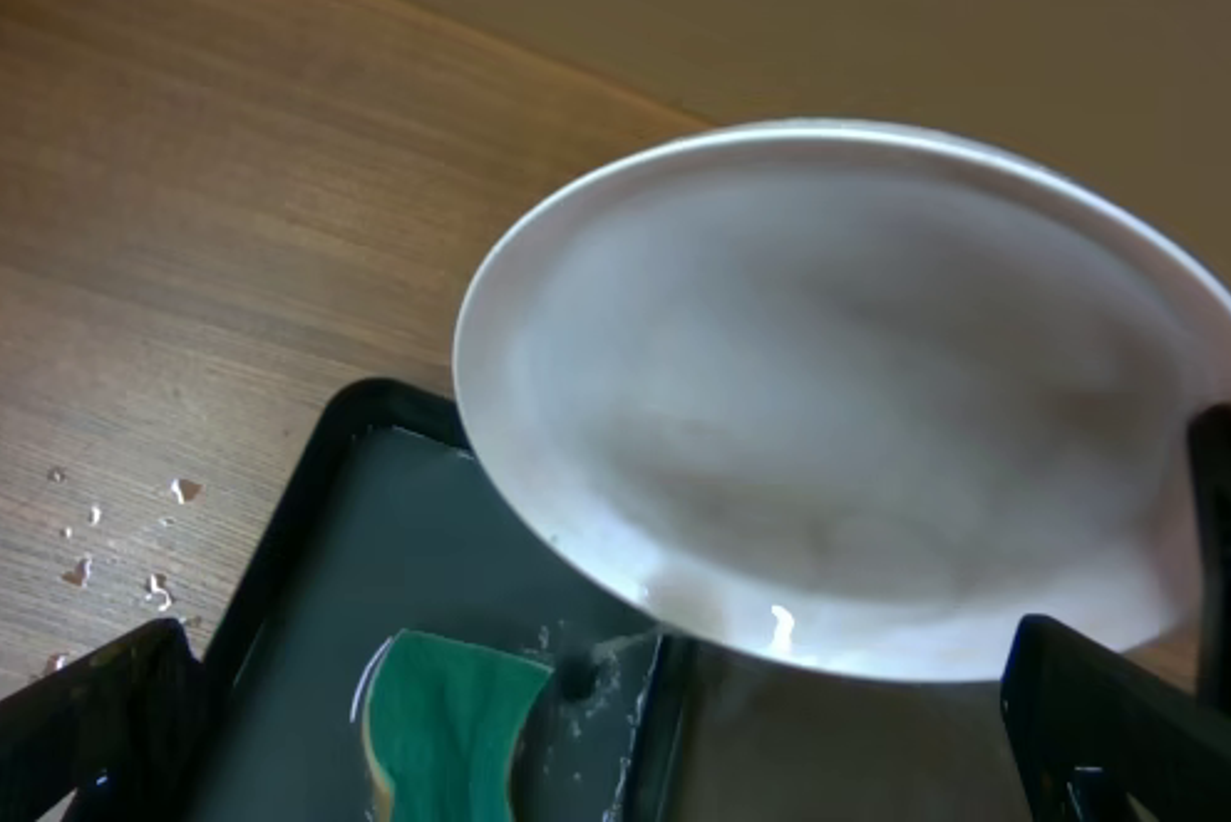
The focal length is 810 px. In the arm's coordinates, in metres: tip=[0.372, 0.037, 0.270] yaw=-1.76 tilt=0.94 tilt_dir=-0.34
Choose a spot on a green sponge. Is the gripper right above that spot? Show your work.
Green sponge: pixel (450, 694)
Spot straight below the gripper: (465, 749)
Gap right in the picture ≈ -0.008 m
Gap up in the picture ≈ 0.022 m
Picture right, in the arm's axes = (cos(yaw), sin(yaw)) = (cos(-1.76), sin(-1.76)) = (-0.188, -0.982)
Picture up, in the arm's axes = (-sin(yaw), cos(yaw)) = (0.982, -0.188)
Move = gap right × picture right + gap up × picture up = -0.008 × (-0.188, -0.982) + 0.022 × (0.982, -0.188) = (0.023, 0.004) m
New position = tip + move = (0.372, 0.037) + (0.023, 0.004) = (0.395, 0.041) m
Length of the move = √(0.023² + 0.004²) = 0.023 m
Lined up (within 0.02 m)? 0.023 ≥ 0.02, so no
